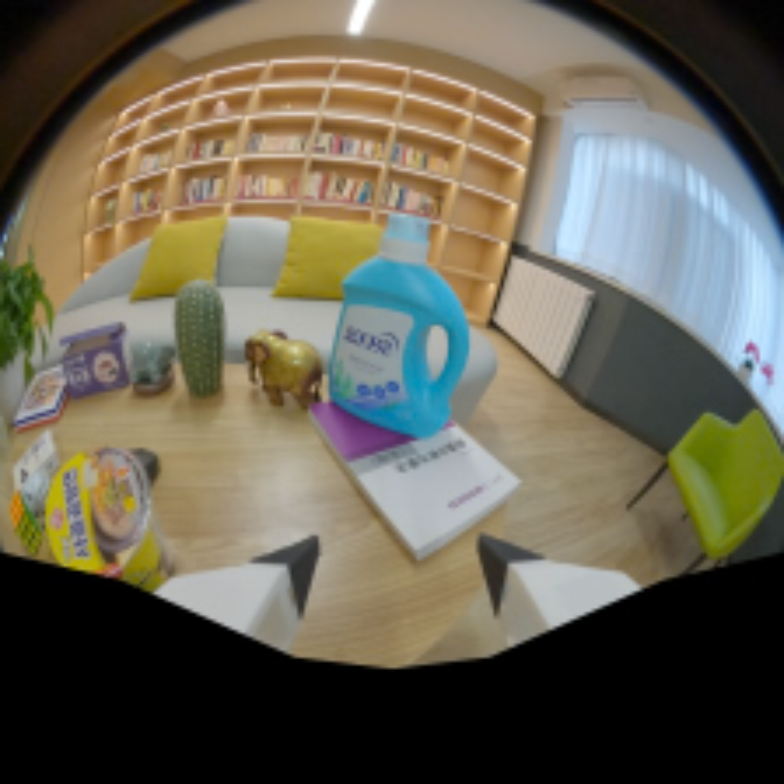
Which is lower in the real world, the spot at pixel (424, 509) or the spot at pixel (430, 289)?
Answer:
The spot at pixel (424, 509) is lower.
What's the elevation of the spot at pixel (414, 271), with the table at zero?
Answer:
Its height is 23.5 cm.
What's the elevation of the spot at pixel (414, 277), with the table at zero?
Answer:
It's 22.8 cm up.
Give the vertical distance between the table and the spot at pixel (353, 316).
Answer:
It's 16.2 cm up.
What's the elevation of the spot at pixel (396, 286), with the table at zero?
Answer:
It's 21.4 cm up.
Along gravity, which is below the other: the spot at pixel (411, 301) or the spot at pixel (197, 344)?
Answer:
The spot at pixel (197, 344) is lower.
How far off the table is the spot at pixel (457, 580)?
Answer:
Its height is 0.0 cm.
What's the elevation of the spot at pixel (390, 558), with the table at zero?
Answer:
It's 0.0 cm up.
